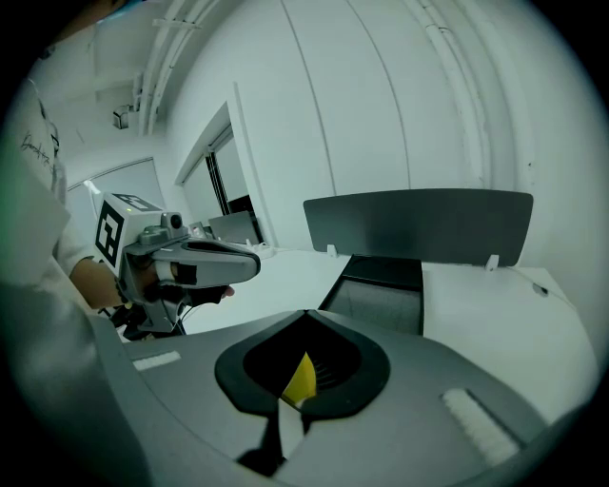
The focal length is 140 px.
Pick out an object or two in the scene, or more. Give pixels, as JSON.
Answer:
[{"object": "yellow drawer", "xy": [300, 381]}]

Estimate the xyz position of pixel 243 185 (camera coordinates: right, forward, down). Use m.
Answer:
(-0.558, 1.179, -0.485)

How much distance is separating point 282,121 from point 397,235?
717 mm

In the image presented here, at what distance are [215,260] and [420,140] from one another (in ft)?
2.089

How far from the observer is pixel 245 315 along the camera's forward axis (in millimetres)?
403

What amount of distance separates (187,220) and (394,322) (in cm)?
293.1

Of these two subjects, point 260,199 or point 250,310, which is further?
point 260,199

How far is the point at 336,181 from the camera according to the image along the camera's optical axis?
1.930ft

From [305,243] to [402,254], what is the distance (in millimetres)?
497

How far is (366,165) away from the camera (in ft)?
1.614

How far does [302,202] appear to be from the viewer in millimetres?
716

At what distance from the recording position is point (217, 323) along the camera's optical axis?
1.241ft

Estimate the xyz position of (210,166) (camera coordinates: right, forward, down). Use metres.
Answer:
(-1.043, 1.312, -0.806)

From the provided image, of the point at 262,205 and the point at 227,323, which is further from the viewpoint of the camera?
the point at 262,205

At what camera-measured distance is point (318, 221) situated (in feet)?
1.892

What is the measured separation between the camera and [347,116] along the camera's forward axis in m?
0.440

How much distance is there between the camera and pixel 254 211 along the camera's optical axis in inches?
36.00

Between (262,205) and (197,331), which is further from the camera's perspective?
(262,205)
